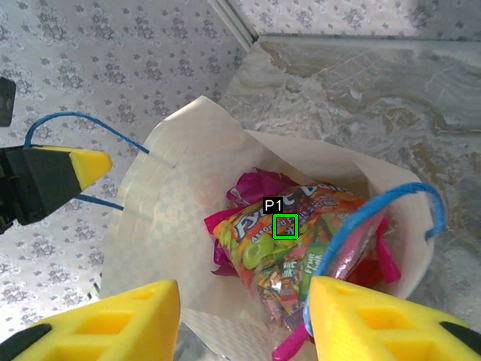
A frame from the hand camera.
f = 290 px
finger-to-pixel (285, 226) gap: 231 mm
